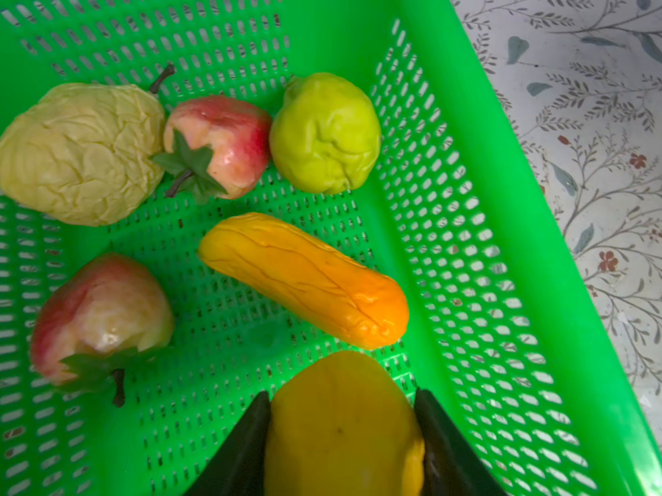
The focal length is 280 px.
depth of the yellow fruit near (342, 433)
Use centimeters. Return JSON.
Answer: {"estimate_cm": 7.6}
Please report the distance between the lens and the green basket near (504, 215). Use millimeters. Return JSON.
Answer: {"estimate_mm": 110}
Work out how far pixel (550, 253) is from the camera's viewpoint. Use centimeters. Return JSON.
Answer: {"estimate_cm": 10.2}
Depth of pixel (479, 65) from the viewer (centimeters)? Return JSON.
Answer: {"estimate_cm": 11.9}
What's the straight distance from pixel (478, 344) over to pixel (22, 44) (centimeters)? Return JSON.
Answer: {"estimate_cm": 27.1}
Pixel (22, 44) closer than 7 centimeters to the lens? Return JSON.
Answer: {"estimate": false}
